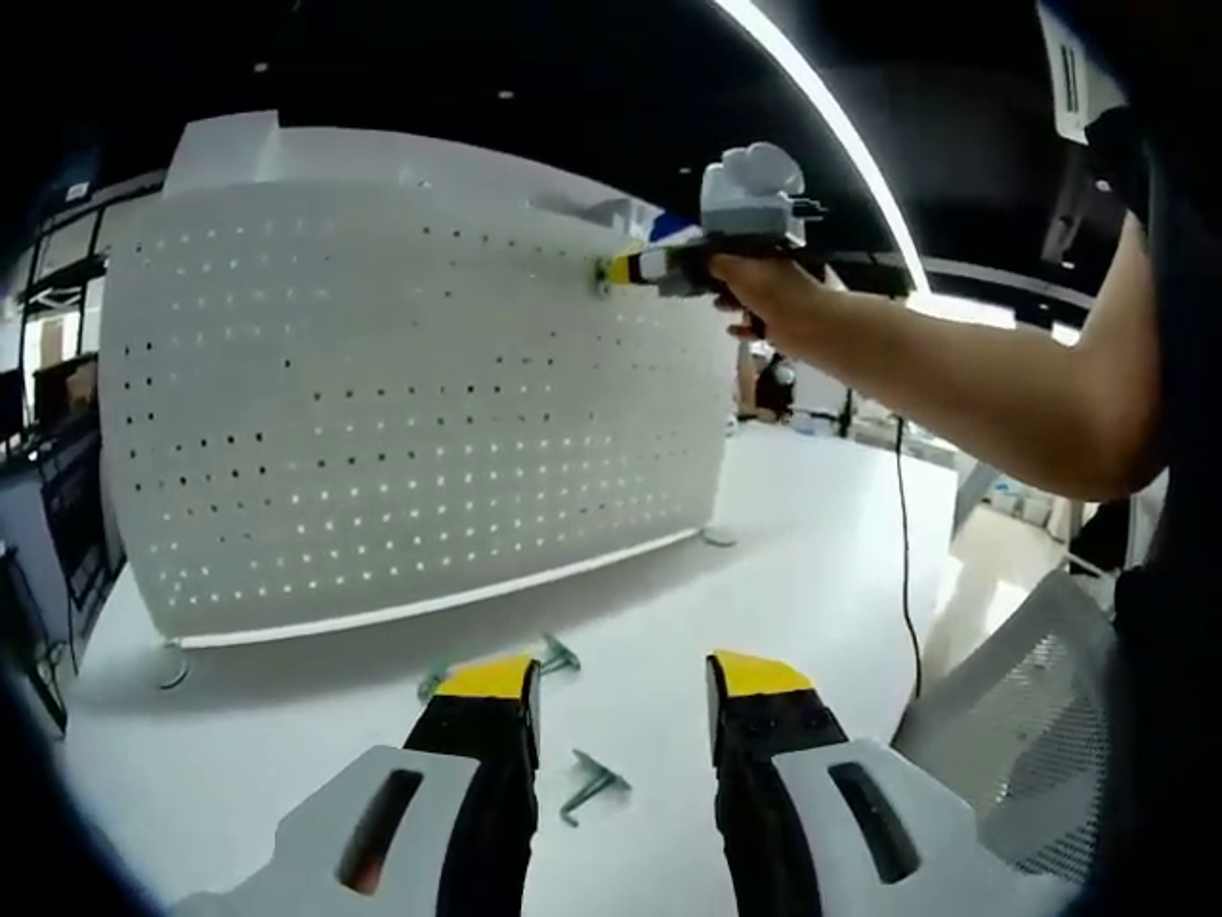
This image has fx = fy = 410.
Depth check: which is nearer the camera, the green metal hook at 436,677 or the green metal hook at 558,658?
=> green metal hook at 436,677
